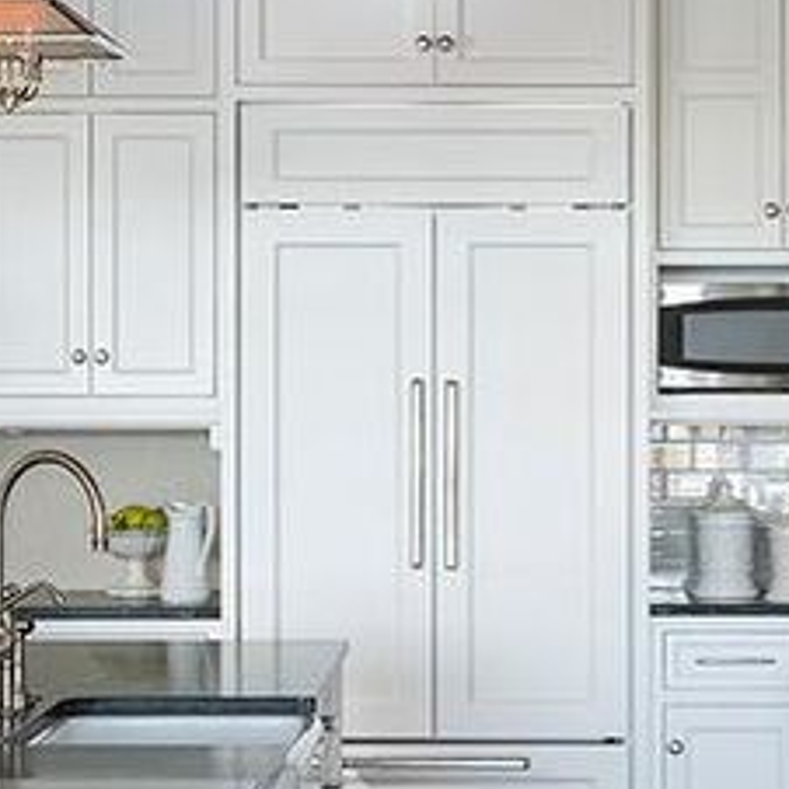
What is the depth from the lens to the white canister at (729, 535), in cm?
676.2
